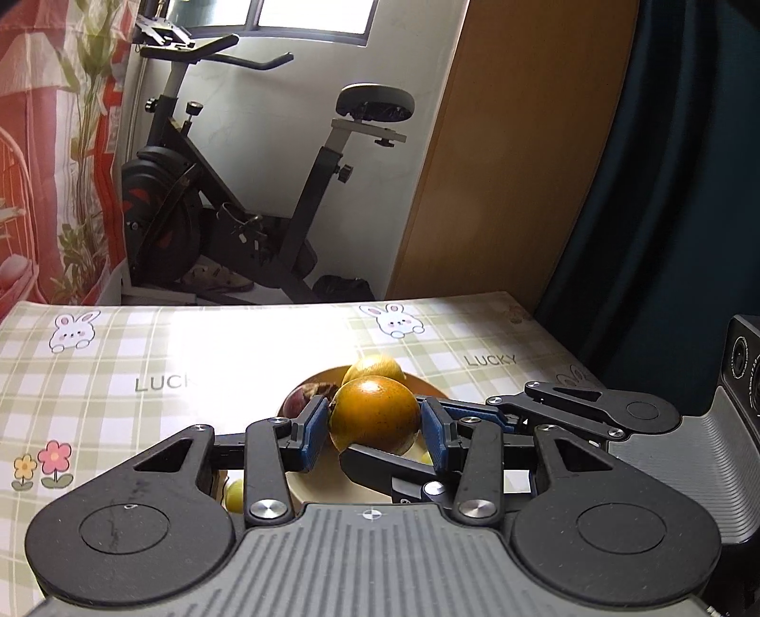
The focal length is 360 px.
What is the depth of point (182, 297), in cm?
117.2
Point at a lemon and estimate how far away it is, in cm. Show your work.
Location: (381, 365)
Endpoints: (347, 370), (400, 368)
Size in pixels = sqrt((400 - 347)^2 + (370 - 368)^2) = 53 px
Physical size: about 5.2 cm
Distance from the camera = focal length * physical size / size in pixels = 360 * 5.2 / 53 = 35.3 cm
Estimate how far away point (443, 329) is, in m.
0.528
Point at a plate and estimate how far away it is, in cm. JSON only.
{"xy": [326, 485], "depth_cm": 28.1}
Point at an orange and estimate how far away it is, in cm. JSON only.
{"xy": [375, 412], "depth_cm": 14.3}
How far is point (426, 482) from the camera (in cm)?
11.3
